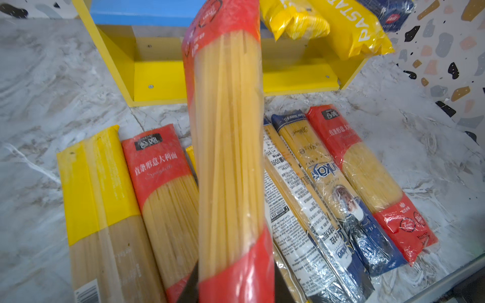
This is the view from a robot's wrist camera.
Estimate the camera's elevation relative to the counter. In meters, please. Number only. 0.267
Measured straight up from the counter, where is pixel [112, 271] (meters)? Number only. 0.029
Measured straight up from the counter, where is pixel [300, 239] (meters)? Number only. 0.055
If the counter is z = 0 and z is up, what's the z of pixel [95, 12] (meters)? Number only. 0.144
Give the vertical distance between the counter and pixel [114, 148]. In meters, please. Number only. 0.029
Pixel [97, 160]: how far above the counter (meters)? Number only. 0.030
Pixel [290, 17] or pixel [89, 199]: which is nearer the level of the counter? pixel [89, 199]
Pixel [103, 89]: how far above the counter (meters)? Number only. 0.000
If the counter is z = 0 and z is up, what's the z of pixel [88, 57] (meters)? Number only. 0.000
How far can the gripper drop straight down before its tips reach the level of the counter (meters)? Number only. 0.161
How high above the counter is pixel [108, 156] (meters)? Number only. 0.030
